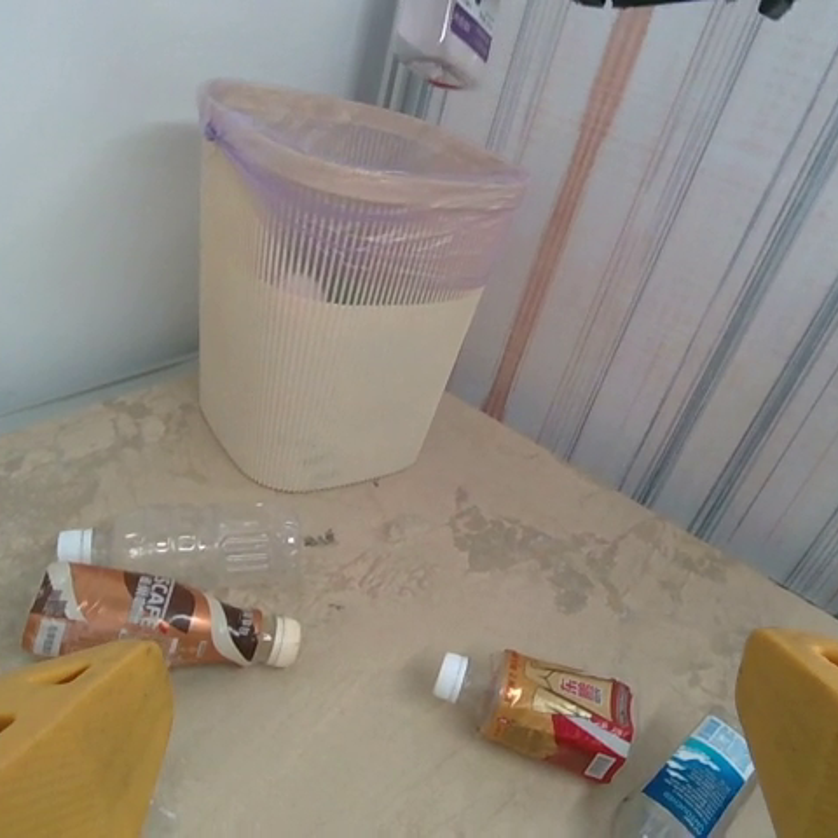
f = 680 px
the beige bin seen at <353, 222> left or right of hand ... left
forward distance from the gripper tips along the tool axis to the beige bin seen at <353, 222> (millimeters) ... 414
